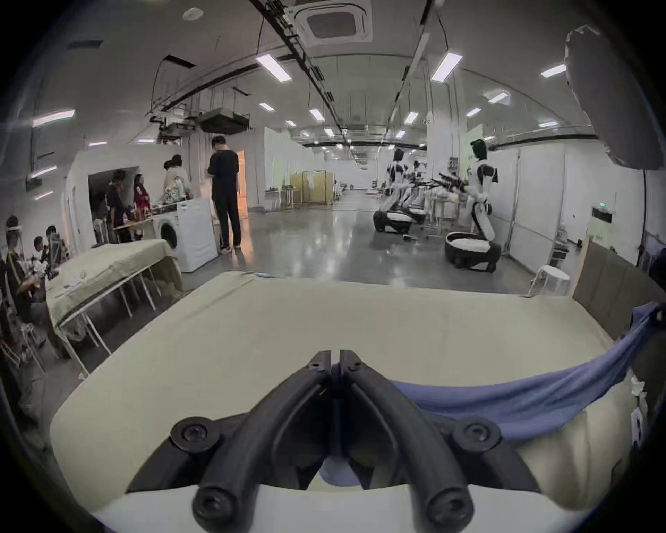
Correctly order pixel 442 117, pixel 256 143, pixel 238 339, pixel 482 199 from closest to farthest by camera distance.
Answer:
pixel 238 339 → pixel 482 199 → pixel 442 117 → pixel 256 143

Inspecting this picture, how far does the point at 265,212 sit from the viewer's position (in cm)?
633.2

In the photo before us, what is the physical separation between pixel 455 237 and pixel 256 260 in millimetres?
2555

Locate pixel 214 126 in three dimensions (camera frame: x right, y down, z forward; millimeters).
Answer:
(-3826, -4513, 4508)

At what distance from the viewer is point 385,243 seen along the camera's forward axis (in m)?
3.005

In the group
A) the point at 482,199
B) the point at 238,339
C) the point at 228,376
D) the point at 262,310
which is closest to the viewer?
the point at 228,376

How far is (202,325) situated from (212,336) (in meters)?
0.079

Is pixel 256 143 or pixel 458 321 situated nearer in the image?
pixel 458 321

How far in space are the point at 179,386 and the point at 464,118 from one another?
6.835m

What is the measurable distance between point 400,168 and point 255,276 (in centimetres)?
314.4

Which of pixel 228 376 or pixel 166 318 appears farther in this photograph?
pixel 166 318

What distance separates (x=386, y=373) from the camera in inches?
15.62

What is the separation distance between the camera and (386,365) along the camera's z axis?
16.57 inches

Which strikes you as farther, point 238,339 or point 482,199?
point 482,199

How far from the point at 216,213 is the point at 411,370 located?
2.821 m

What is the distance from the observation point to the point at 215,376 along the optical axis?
1.200 ft

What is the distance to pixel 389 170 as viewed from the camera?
3147mm

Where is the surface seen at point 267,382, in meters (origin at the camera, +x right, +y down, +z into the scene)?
(-0.144, 0.254, 0.372)

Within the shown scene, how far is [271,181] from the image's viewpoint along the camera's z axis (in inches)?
249.93

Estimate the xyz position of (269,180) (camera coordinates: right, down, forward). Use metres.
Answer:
(-2.230, -3.009, 6.231)

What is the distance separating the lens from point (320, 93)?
4207mm

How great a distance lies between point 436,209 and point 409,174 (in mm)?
1028

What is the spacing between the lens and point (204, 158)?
217.23 inches
